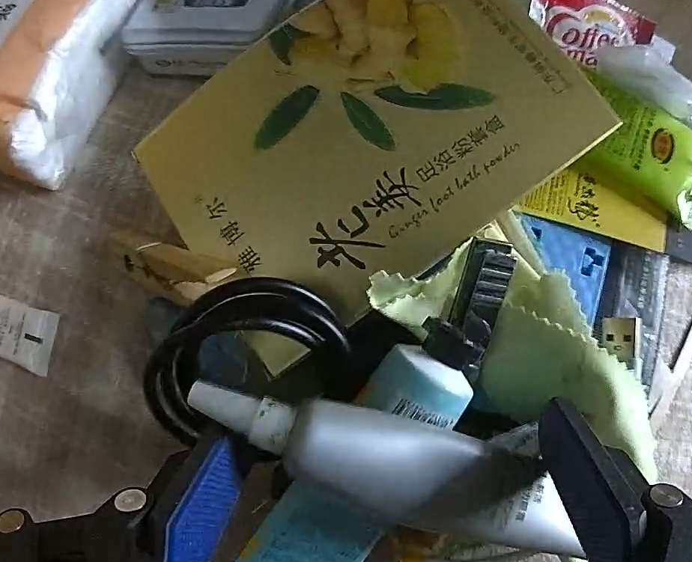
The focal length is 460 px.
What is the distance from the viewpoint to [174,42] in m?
0.143

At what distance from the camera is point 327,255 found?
128mm

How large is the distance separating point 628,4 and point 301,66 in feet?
0.469

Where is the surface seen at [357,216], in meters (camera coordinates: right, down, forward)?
(0.003, -0.018, 0.127)

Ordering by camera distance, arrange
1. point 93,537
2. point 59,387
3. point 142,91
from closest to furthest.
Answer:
point 93,537 < point 59,387 < point 142,91

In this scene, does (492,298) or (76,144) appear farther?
(76,144)

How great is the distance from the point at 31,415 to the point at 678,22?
0.998 ft

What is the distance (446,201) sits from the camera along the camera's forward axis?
121 mm

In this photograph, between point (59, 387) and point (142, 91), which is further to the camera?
point (142, 91)

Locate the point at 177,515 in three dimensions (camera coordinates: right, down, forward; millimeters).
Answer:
(-30, 40, 69)

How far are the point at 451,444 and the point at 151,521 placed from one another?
64 millimetres

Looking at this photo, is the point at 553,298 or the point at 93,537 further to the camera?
the point at 553,298

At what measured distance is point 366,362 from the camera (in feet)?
0.404

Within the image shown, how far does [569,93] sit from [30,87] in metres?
0.181

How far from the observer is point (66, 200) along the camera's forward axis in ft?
0.498

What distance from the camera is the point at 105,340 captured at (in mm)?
143

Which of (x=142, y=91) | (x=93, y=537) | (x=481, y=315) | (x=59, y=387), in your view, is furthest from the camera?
(x=142, y=91)

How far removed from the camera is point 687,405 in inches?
5.30

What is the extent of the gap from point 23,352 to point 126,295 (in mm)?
50

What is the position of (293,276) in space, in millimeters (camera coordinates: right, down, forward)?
(-15, -1, 128)

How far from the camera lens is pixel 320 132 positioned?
0.425 ft

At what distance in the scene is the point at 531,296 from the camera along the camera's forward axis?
12.2 cm

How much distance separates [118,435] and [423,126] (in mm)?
138
